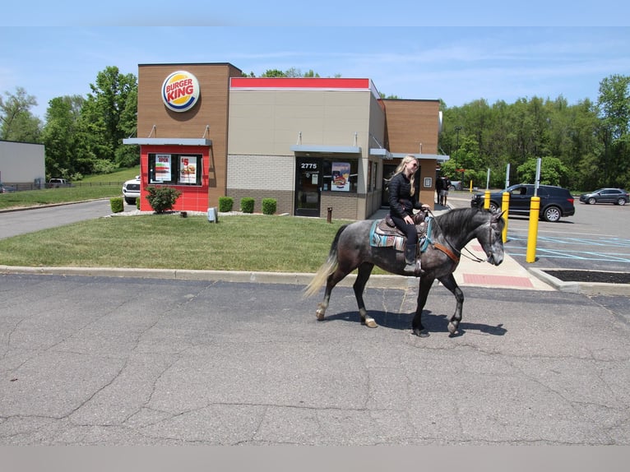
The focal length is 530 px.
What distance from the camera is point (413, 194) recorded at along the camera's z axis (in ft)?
22.5

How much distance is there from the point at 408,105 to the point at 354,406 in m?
28.0

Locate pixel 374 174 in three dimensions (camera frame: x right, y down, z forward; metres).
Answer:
(2.92, -3.01, 26.22)

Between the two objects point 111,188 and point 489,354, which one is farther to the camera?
point 111,188

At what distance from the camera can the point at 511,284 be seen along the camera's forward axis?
395 inches

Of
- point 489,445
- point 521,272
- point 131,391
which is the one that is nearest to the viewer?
point 489,445

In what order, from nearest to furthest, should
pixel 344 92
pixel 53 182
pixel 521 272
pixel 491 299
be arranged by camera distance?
pixel 491 299, pixel 521 272, pixel 344 92, pixel 53 182

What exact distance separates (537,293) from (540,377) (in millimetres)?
4298

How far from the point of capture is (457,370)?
557 cm

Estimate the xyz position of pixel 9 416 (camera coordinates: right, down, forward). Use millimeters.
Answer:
(-2449, 1447, 4285)

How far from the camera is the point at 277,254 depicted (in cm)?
1226

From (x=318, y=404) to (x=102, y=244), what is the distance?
10.2m

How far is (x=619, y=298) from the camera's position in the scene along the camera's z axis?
353 inches

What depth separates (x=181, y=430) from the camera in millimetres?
4066

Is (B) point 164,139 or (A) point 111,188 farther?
(A) point 111,188

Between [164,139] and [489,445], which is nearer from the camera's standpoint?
[489,445]

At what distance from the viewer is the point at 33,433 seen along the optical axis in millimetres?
3982

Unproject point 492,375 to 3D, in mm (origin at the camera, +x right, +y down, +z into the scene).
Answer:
(1801, 1417, 5434)

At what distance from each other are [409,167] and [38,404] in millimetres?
4720

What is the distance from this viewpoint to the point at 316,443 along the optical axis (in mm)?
3885

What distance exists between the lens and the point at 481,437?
403 cm

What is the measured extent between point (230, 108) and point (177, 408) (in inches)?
784

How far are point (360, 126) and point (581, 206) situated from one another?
32615mm
